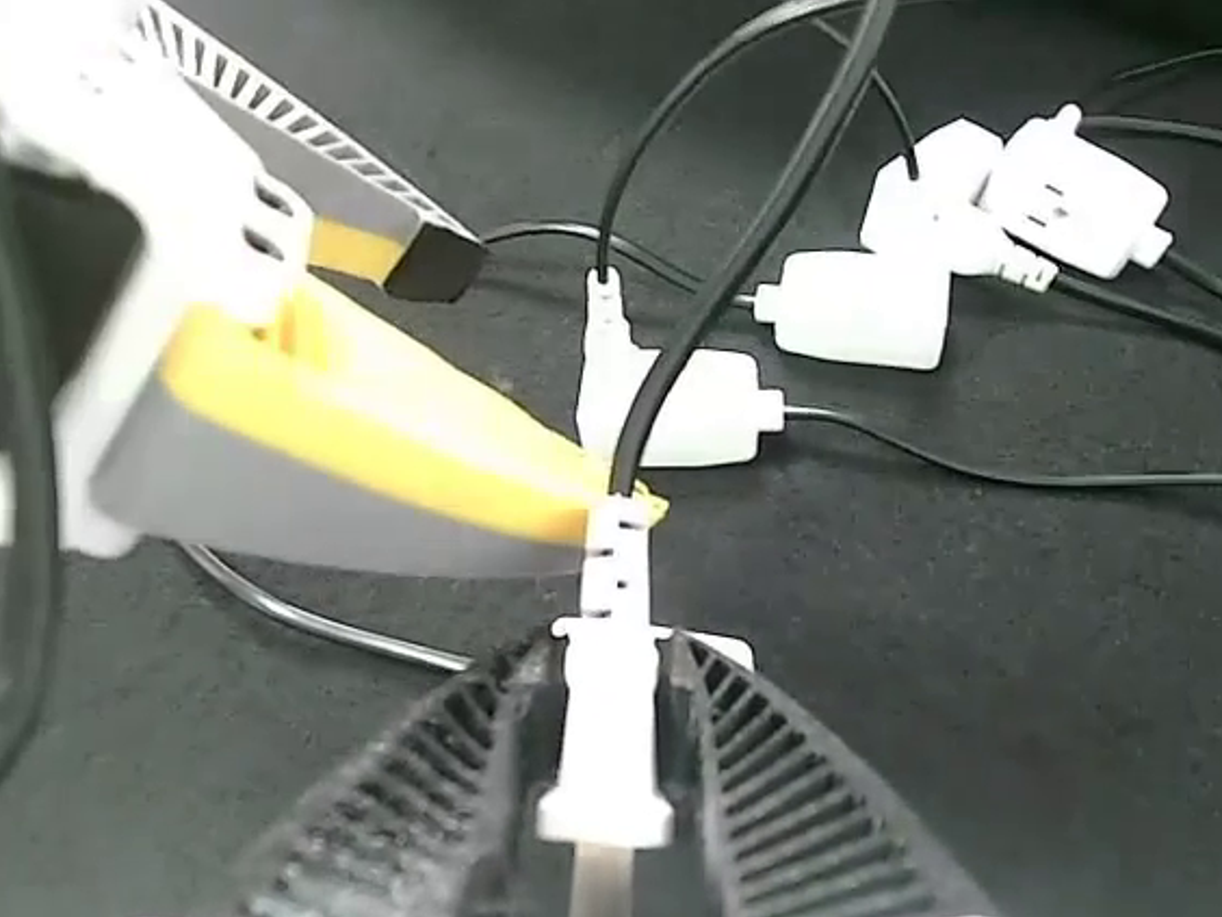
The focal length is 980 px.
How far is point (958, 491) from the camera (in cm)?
26.3
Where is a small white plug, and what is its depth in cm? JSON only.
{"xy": [1062, 194], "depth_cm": 29.6}
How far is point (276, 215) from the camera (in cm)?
9.5
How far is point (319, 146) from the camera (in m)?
0.145
